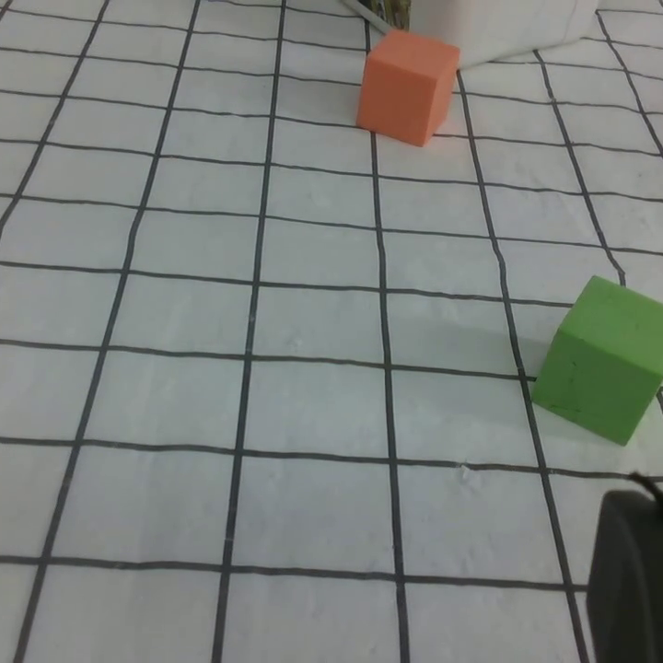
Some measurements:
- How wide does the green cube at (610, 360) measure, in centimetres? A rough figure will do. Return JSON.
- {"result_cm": 4}
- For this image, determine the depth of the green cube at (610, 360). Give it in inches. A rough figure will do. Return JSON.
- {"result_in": 10}
